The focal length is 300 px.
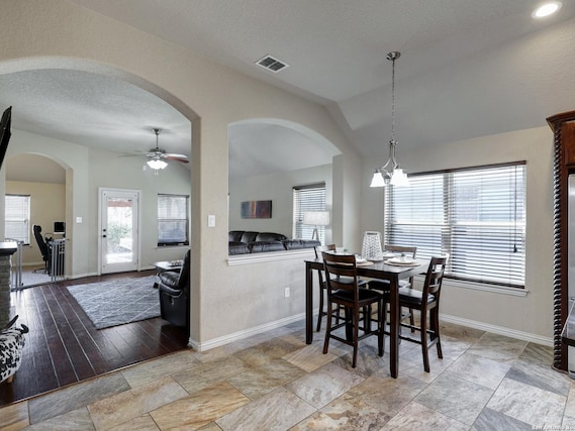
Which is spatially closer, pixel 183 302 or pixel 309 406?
pixel 309 406

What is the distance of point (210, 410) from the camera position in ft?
7.02

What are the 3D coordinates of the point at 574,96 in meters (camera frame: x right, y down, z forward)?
(2.75, -1.14, 2.79)

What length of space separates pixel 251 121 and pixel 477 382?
339 centimetres

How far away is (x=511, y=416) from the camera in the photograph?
2.04m

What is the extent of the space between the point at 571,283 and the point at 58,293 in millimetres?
7158

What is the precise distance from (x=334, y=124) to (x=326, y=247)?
1844 millimetres

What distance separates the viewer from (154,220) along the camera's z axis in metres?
7.91

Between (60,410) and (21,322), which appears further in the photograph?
(21,322)

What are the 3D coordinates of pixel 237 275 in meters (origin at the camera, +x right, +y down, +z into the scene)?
(-0.55, 0.67, 3.35)

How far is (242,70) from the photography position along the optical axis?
10.8 ft

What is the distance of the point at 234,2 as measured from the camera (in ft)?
7.42

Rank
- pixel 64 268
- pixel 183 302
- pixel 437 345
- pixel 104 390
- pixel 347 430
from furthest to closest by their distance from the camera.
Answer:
pixel 64 268 > pixel 183 302 > pixel 437 345 > pixel 104 390 > pixel 347 430

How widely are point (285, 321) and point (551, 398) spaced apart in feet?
8.47

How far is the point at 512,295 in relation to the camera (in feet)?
11.1

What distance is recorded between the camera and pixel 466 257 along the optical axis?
3.81m

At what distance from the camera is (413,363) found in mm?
2772

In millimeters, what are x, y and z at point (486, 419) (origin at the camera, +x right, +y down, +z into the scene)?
(1364, 1398, 2010)

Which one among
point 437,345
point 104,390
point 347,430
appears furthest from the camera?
point 437,345

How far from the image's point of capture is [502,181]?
11.5ft

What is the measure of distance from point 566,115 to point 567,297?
1.58m

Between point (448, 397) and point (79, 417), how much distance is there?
266 cm

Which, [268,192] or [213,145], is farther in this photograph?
[268,192]
